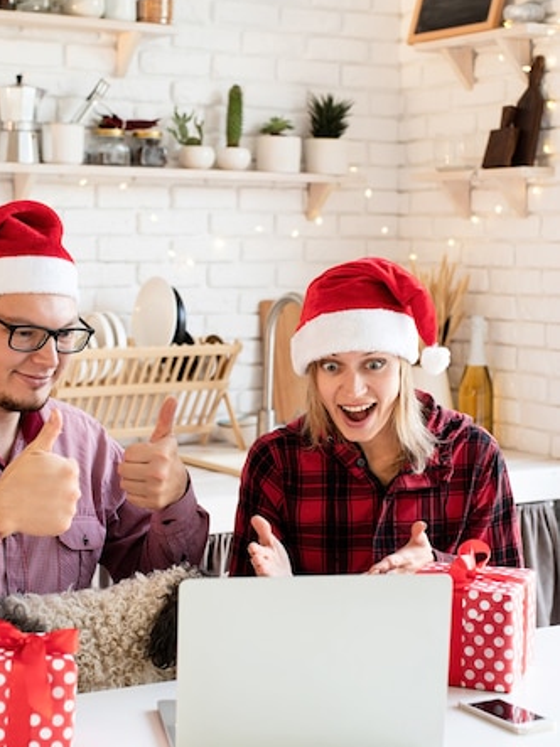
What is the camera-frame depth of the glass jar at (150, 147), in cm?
393.0
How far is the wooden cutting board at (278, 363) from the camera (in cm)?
417.2
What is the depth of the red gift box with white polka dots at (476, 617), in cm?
189.3
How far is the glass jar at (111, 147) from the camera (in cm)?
389.1
